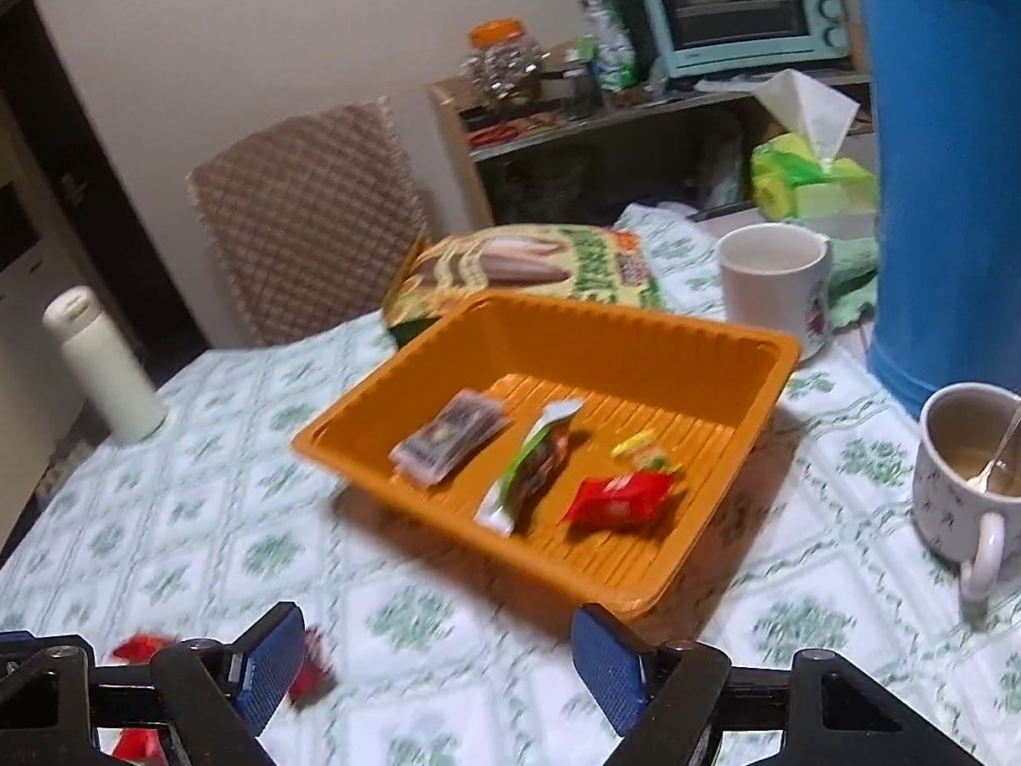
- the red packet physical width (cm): 3
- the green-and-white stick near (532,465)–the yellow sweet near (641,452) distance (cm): 7
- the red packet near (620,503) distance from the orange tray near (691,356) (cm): 12
